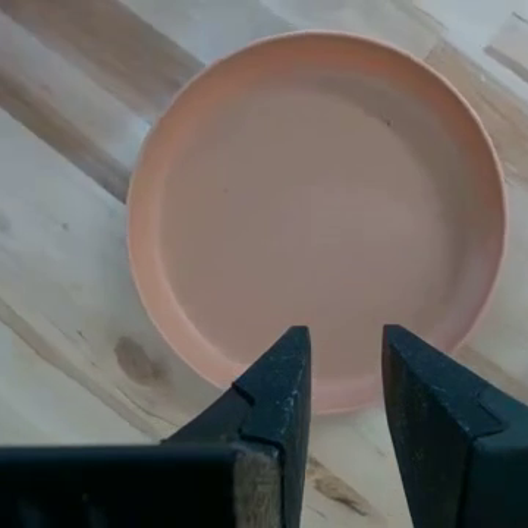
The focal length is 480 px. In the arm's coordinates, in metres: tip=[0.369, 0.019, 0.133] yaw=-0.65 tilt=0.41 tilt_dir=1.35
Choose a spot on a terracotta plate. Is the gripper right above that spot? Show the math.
Terracotta plate: pixel (319, 214)
Where the gripper would land: (371, 304)
Offset right in the picture ≈ -0.028 m
Offset up in the picture ≈ 0.047 m
Picture right, in the arm's axes = (cos(yaw), sin(yaw)) = (cos(-0.65), sin(-0.65)) = (0.796, -0.605)
Picture up, in the arm's axes = (-sin(yaw), cos(yaw)) = (0.605, 0.796)
Move = offset right × picture right + offset up × picture up = -0.028 × (0.796, -0.605) + 0.047 × (0.605, 0.796) = (0.006, 0.054) m
Target = tip + move = (0.369, 0.019) + (0.006, 0.054) = (0.375, 0.073) m
Distance to move = √(0.006² + 0.054²) = 0.054 m
Lined up (within 0.02 m)? 0.054 ≥ 0.02, so no
